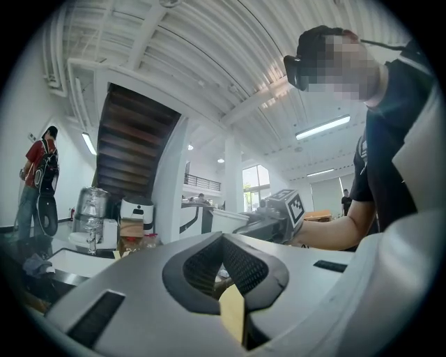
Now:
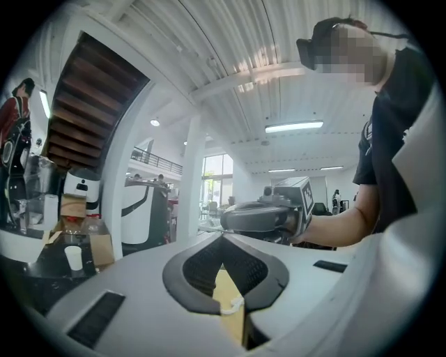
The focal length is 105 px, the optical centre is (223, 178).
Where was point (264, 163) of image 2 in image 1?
[301, 168]
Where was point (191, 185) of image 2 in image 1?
[235, 203]
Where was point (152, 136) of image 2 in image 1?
[189, 159]
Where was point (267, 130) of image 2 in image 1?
[297, 137]
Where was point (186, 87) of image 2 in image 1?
[216, 115]
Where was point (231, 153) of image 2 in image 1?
[265, 164]
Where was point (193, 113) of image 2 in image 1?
[226, 136]
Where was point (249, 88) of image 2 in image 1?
[272, 102]
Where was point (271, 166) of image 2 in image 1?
[309, 170]
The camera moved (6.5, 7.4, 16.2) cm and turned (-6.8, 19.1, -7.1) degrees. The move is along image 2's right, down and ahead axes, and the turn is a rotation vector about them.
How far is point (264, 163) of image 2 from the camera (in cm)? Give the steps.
Match in image 1: (301, 168)
Lens distortion: too large to triangulate
Depth by eye ≈ 457.7 cm
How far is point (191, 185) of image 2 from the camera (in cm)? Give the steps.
Match in image 1: (235, 203)
Lens distortion: small
Without the rotation = (235, 203) rotated by (6.8, -19.1, 7.1) degrees = (197, 190)
Disparity in x = 197 - 191 = 6 px, too small to triangulate
Depth by eye ≈ 140.6 cm
